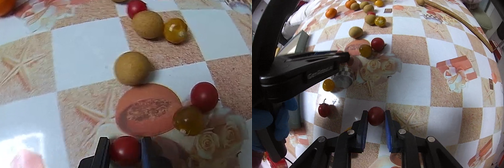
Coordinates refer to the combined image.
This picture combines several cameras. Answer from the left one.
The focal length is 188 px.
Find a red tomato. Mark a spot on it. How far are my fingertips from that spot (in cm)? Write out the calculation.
Where the fingertips would meet: at (125, 142), depth ≈ 13.1 cm
Red tomato: at (125, 150), depth ≈ 11.0 cm
Forward = object depth − fingertip depth = 11.0 − 13.1 = -2.1 cm
Right of the fingertips ≈ 0.0 cm
Down from the fingertips ≈ -0.1 cm
Straight-line distance = √(forward² + right² + down²) = √((-2.1)² + 0.0² + (-0.1)²) = 2.1 cm
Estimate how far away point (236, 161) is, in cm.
13.0
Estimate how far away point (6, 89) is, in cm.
13.7
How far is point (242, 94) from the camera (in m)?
0.151
